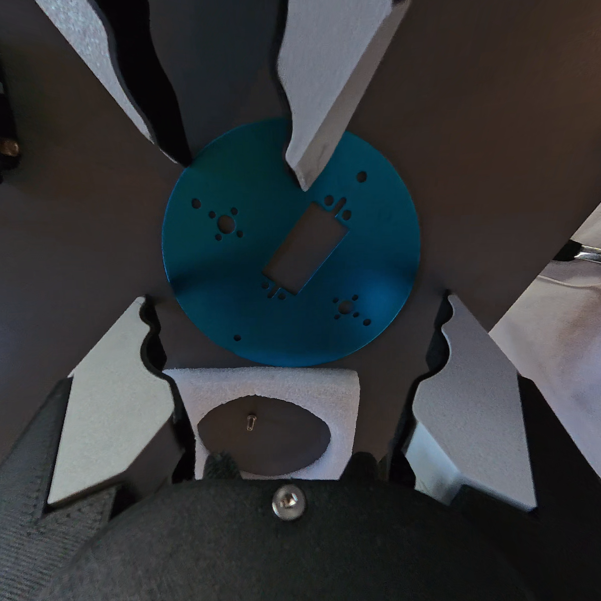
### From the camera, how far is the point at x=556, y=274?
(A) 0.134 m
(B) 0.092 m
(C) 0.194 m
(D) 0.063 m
C

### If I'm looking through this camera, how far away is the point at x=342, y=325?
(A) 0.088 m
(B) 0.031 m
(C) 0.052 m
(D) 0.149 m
D

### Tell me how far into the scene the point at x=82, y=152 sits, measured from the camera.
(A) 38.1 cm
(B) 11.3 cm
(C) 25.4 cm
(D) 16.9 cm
B

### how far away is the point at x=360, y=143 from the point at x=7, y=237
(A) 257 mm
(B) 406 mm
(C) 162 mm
C

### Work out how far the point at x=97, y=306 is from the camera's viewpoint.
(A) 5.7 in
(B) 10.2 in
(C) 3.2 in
A

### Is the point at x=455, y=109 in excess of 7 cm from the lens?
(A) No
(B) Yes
B

